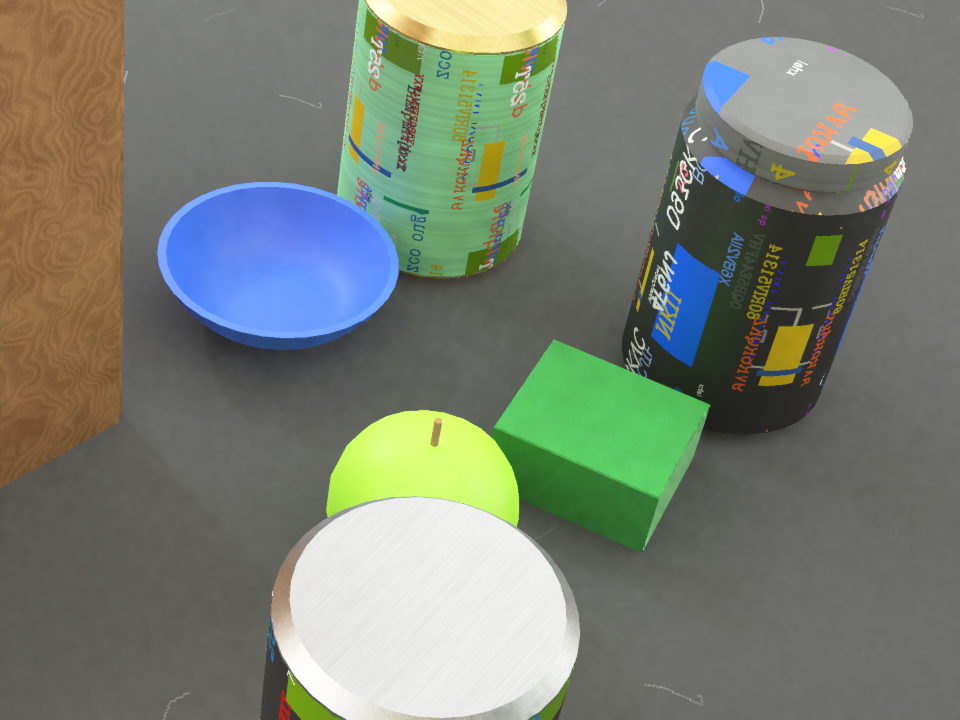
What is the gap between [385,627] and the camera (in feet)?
1.329

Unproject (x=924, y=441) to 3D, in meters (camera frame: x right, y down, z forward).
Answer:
(0.164, 0.030, 0.642)

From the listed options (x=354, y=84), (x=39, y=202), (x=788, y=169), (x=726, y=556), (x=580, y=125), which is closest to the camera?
(x=39, y=202)

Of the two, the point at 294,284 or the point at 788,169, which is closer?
the point at 788,169

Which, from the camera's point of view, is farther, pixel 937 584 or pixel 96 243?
pixel 937 584

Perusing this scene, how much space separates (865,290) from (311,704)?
37.8 centimetres

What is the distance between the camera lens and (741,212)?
1.838ft

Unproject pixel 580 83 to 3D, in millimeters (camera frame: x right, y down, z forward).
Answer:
(45, -124, 781)

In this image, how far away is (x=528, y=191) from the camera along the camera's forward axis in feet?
2.185

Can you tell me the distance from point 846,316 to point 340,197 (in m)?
0.193

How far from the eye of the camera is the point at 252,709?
0.515 metres

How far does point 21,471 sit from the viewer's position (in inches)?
22.27

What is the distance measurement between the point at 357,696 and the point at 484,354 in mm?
265

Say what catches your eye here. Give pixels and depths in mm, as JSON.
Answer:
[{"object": "can", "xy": [448, 125], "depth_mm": 614}, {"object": "block", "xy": [599, 443], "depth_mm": 577}]

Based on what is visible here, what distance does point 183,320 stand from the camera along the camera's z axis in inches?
24.87

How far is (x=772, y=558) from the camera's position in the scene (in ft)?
1.931

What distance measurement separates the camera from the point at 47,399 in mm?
554

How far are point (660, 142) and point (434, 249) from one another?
151mm
